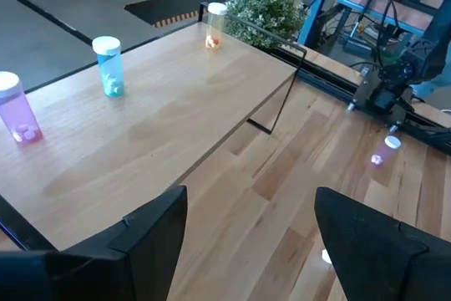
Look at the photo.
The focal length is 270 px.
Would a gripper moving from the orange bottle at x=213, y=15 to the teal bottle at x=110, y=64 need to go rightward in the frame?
No
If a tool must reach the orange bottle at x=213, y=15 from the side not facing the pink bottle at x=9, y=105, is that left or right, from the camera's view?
Right
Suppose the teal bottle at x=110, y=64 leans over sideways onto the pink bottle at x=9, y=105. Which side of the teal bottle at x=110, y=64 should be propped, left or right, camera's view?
Left
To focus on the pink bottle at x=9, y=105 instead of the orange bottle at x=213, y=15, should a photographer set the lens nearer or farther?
Nearer
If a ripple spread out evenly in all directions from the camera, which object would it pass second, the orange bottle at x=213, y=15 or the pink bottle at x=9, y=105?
The orange bottle
